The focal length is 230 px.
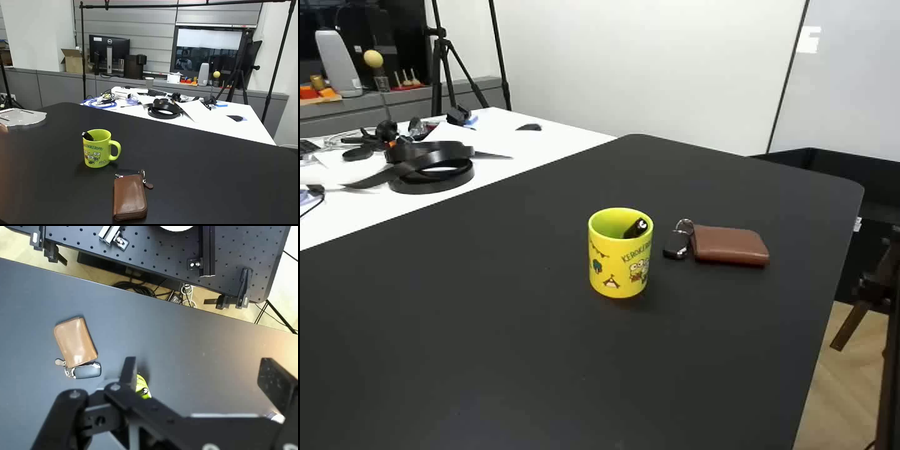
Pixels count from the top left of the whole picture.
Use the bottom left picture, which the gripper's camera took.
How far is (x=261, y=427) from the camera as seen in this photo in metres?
0.09

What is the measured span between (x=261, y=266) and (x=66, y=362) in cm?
56.8

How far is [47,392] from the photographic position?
24.06 inches

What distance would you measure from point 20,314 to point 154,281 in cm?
95.1

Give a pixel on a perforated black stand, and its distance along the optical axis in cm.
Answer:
(155, 254), 56.1 cm

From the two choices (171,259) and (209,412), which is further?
(209,412)

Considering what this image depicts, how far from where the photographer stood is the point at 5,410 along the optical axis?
0.60 m

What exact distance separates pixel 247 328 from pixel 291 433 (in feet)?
2.10

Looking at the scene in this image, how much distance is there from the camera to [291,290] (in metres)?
1.62

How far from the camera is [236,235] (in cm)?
57.7

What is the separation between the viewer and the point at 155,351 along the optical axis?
24.95 inches

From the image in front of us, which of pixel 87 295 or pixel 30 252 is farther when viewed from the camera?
pixel 30 252

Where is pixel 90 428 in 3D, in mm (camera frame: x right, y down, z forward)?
(-29, 45, 113)

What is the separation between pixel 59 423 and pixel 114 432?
35 mm

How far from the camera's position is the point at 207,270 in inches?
21.76

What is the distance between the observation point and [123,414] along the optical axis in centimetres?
10.0

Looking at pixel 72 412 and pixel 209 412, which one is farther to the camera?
pixel 209 412

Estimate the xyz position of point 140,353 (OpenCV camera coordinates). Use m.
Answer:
(-0.025, 0.042, 0.629)
